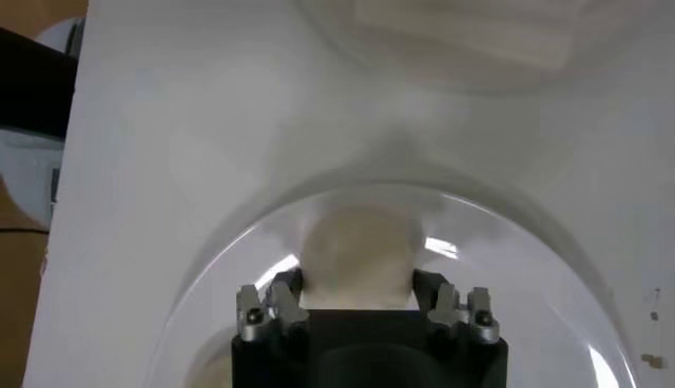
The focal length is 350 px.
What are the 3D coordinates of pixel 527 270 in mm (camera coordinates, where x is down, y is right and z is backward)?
(49, 123, -226)

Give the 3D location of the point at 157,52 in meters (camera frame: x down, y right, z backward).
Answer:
(-0.116, -0.149, -0.278)

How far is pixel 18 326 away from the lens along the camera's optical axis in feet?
3.427

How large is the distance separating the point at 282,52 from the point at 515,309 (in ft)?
0.835

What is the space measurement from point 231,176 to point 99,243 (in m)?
0.115

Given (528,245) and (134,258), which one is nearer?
(528,245)

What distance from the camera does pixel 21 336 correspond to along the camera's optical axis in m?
1.042

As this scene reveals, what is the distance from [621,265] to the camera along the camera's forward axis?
0.241 metres

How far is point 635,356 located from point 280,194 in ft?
0.897

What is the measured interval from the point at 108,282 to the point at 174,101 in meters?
0.149

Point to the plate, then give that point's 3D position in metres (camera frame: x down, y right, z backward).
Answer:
(212, 274), at (0.055, -0.089, -0.238)

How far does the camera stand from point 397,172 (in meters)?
0.256

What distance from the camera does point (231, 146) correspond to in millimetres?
267

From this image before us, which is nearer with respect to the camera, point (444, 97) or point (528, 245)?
point (528, 245)

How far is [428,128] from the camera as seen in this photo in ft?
0.847

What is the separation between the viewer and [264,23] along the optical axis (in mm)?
274

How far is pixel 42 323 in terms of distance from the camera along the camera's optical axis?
0.262 m
